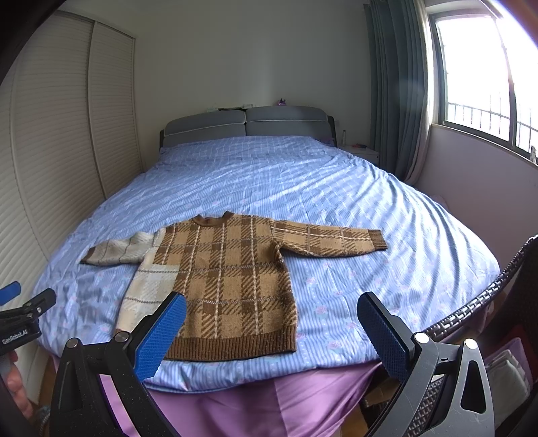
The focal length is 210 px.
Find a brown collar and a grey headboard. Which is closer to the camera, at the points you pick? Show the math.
Brown collar: pixel (200, 220), depth ≈ 62.7 cm
Grey headboard: pixel (264, 120), depth ≈ 193.3 cm
Depths: 62.7 < 193.3
Closer to the camera: brown collar
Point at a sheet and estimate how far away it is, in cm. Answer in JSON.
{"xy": [434, 266], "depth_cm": 43.7}
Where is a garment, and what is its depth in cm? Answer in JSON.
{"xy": [227, 264], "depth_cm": 48.0}
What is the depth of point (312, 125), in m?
1.953
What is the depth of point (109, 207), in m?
0.834
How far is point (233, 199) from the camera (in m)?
0.761
